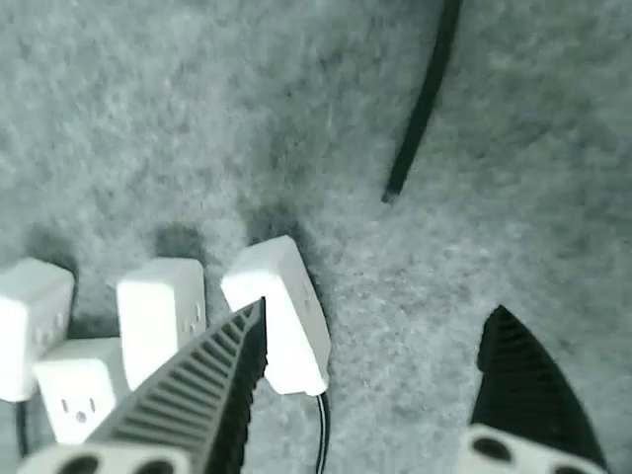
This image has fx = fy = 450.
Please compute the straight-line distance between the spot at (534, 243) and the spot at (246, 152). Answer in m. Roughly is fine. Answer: 0.11
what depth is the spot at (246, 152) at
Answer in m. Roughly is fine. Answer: 0.16
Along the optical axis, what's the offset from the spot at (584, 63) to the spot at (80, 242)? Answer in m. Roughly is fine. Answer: 0.03
